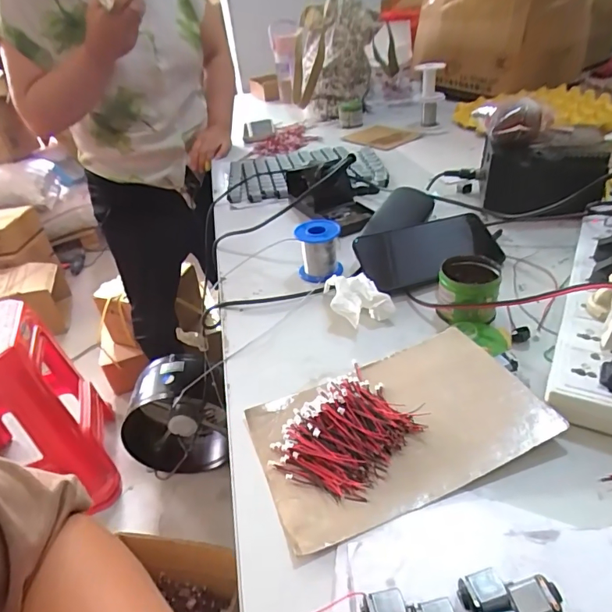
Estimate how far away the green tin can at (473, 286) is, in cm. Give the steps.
Endpoints: (470, 255), (470, 322)
True span ≈ 6.5 cm
Span in pixels = 322 − 255 = 67 px
Focal length ≈ 450 px
Depth = focal length × true span ÷ span in pixels = 450 × 6.5 ÷ 67 = 43.7 cm
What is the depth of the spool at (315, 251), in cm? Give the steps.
Endpoints: (318, 219), (318, 283)
True span ≈ 7.6 cm
Span in pixels = 283 − 219 = 64 px
Depth = focal length × true span ÷ span in pixels = 450 × 7.6 ÷ 64 = 53.4 cm
